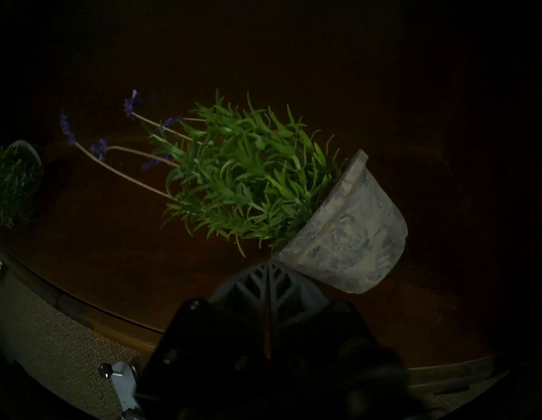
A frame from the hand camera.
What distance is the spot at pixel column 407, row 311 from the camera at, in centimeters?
Around 13.8 centimeters.
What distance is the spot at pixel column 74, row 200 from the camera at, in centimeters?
Around 24.9 centimeters.
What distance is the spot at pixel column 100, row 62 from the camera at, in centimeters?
Around 26.0 centimeters.
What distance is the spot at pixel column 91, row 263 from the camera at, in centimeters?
Around 18.1 centimeters.
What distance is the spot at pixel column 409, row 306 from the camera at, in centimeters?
Around 14.0 centimeters.
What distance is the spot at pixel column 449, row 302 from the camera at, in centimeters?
Around 13.7 centimeters.
